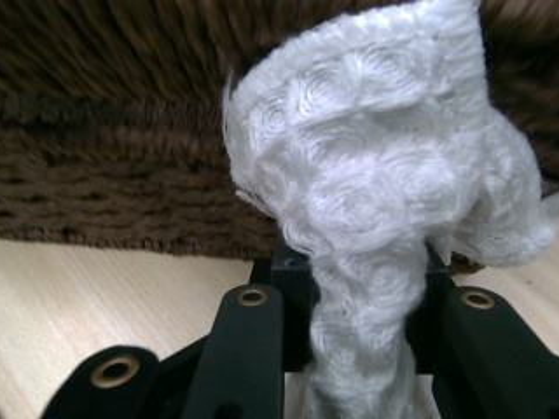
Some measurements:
How much distance lies between pixel (428, 149) and pixel (109, 30), point to point in m? Just the number. 0.057
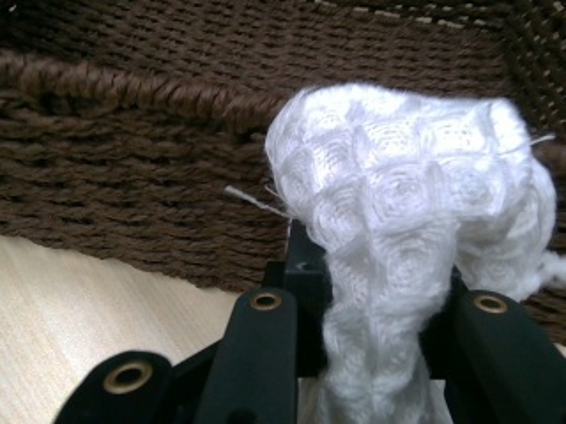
How much distance lies between pixel (322, 375) and pixel (504, 204), point to point in m? Just the number. 0.048
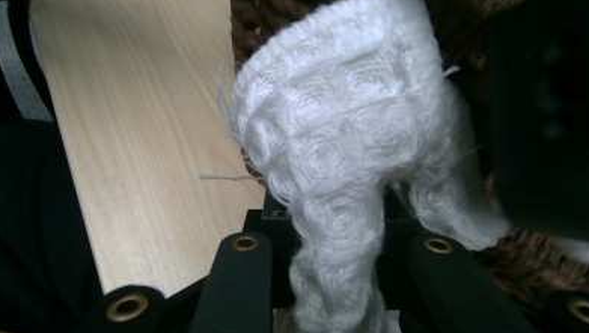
How much distance lies between pixel (393, 128) and pixel (312, 187), point to point in m? Just the number. 0.020
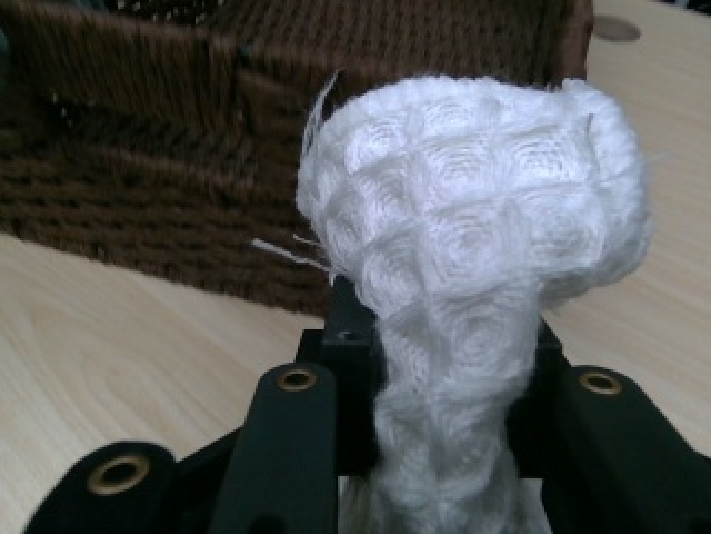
How much distance lies between pixel (441, 245) and pixel (683, 350), point to point in m? Just the number. 0.199
